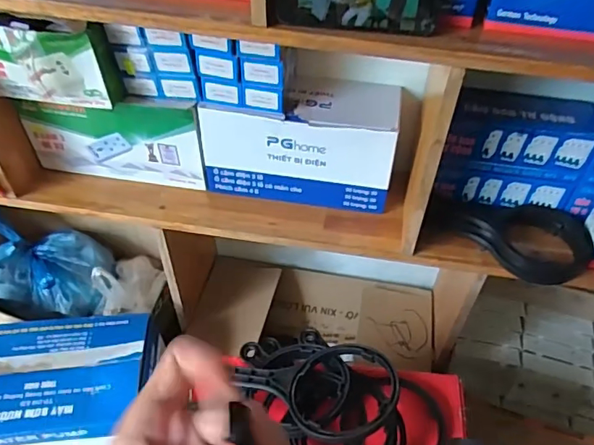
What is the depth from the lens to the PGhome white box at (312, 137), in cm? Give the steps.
Edges: (198, 127), (396, 151)
Physical size across the view ≈ 30.6 cm
Apparent size = sqrt((396 - 198)^2 + (151 - 127)^2) = 199 px
Focal length ≈ 490 px
Depth = focal length * physical size / apparent size = 490 * 30.6 / 199 = 75.3 cm
